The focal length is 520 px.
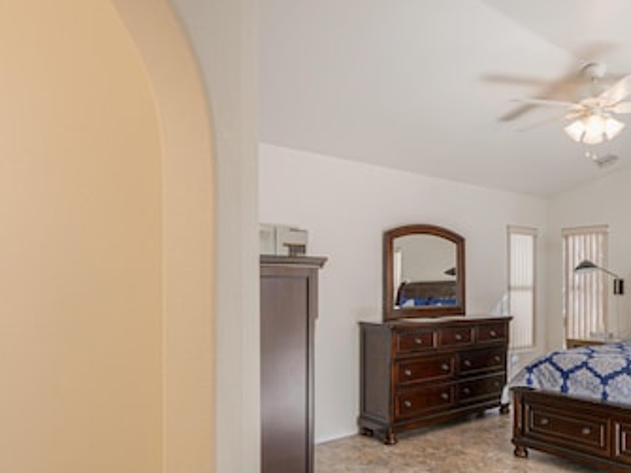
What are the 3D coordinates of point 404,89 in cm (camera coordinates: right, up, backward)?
(63, 100, -367)

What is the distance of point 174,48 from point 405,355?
3.41m

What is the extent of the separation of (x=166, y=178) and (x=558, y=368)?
10.0ft

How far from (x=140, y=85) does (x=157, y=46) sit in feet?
1.20

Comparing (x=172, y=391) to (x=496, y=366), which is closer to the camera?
(x=172, y=391)

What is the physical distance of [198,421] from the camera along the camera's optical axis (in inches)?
55.7

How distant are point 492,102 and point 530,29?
984 mm

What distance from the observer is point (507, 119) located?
415 cm

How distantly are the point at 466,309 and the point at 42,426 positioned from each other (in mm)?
4348

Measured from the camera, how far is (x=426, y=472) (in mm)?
3475

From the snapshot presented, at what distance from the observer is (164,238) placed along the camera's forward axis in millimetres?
1548

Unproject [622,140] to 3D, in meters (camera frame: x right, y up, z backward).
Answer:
(2.92, 0.93, -4.62)

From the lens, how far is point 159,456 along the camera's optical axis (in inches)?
66.8

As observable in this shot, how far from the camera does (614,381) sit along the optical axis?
308 cm

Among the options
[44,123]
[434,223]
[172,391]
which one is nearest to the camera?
[172,391]

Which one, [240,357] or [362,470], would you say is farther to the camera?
[362,470]

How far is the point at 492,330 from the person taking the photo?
191 inches

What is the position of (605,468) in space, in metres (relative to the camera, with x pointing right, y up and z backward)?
(1.94, -1.55, -3.07)

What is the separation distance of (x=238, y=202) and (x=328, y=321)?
3085 millimetres

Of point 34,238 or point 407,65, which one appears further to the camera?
point 407,65

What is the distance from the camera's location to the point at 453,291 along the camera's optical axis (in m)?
5.22

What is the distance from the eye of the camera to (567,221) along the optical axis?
588cm

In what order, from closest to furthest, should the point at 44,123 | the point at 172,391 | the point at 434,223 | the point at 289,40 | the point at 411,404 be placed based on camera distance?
the point at 172,391
the point at 44,123
the point at 289,40
the point at 411,404
the point at 434,223
